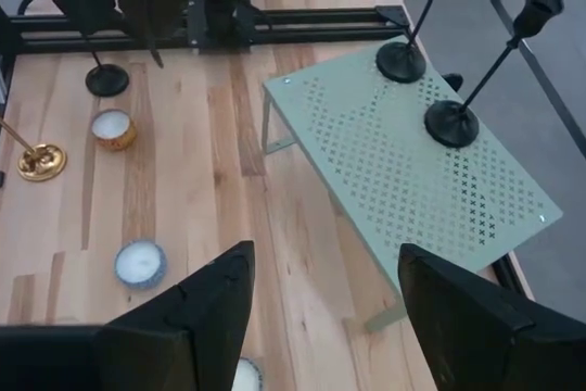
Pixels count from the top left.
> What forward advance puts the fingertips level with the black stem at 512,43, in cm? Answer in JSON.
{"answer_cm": 26.2}
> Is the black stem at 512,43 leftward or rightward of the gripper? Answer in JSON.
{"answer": "right"}
